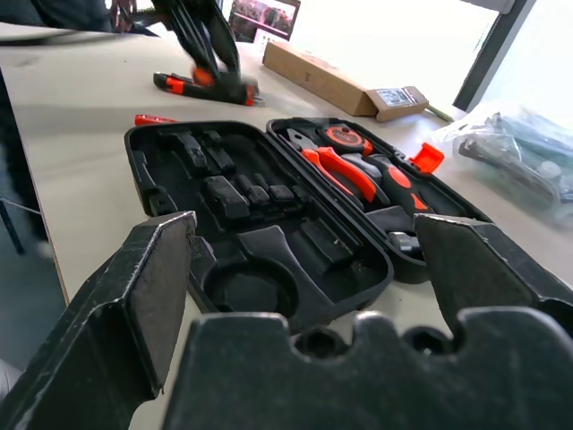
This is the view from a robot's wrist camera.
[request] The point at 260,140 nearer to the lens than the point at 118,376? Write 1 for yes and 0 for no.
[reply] 0
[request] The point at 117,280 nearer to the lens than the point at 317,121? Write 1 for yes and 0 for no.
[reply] 1
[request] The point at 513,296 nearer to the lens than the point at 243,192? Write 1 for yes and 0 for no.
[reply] 1
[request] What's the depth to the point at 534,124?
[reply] ~515 mm
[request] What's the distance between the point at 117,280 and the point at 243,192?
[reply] ~243 mm
